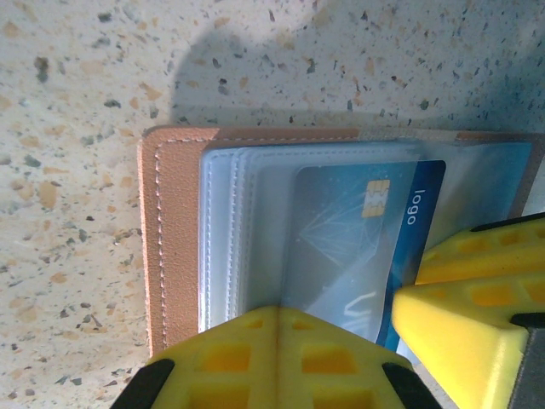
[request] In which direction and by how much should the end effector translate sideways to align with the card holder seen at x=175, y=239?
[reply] left: 2.4 centimetres
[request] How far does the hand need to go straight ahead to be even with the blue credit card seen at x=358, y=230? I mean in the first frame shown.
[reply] ~1.7 centimetres
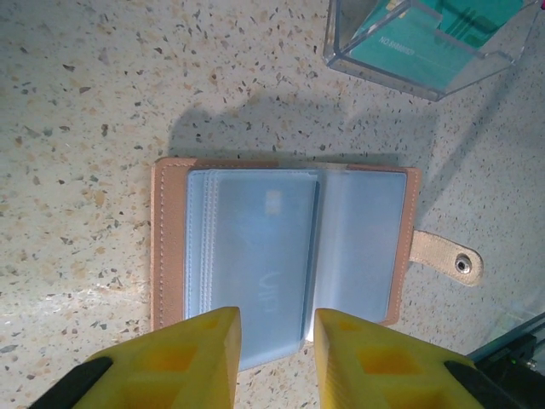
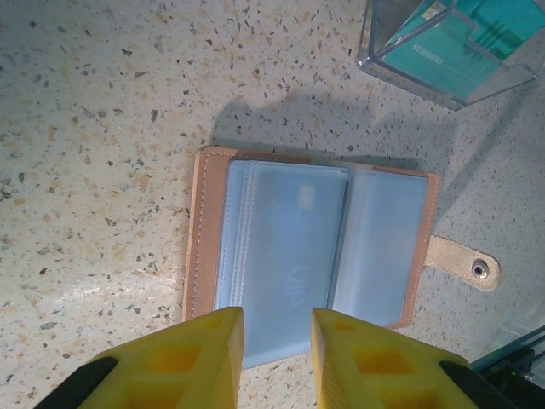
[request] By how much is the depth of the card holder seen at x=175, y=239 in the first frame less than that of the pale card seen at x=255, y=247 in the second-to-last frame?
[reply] 7.0 centimetres
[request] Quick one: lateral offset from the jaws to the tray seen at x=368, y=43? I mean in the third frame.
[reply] right: 4.5 centimetres
